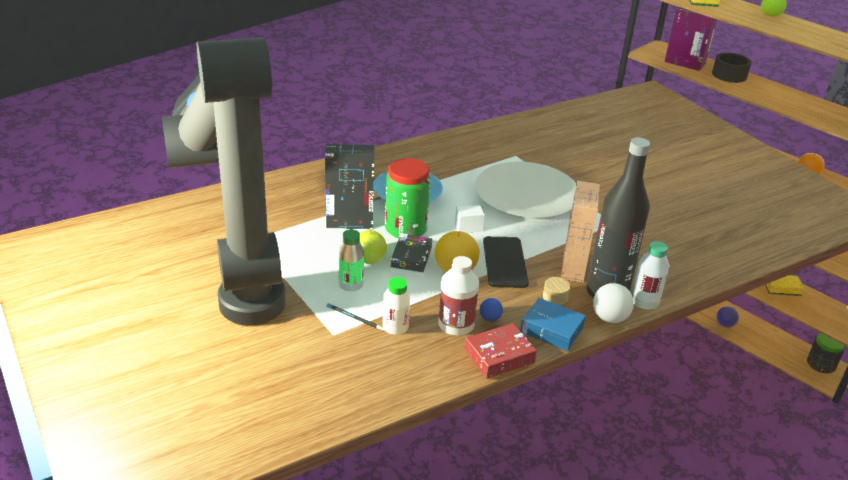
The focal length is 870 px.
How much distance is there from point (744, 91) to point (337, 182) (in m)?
1.317

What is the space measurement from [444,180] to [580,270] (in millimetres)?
406

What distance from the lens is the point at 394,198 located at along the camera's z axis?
1.602 m

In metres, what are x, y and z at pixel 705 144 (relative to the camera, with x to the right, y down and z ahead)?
(0.655, -0.222, 2.029)

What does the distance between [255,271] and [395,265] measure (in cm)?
28.7

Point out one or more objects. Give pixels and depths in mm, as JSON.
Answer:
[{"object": "phone", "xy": [505, 262], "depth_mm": 1597}]

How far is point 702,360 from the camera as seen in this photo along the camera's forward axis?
2604mm

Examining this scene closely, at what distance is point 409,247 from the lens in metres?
1.597

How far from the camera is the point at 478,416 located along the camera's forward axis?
237.2 cm

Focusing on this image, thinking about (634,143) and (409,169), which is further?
(409,169)

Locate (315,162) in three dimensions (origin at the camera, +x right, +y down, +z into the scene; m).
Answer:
(-0.233, -0.166, 1.870)

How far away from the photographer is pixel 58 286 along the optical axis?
1.488 m

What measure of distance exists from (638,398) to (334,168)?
129.5 centimetres

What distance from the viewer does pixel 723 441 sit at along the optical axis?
2.345 metres

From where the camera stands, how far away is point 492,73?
4198 millimetres

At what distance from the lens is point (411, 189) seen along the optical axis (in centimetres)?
158.2

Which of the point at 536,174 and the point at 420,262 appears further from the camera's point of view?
the point at 536,174

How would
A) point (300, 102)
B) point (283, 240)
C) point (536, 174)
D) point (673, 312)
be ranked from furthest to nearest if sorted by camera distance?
point (300, 102) → point (536, 174) → point (283, 240) → point (673, 312)
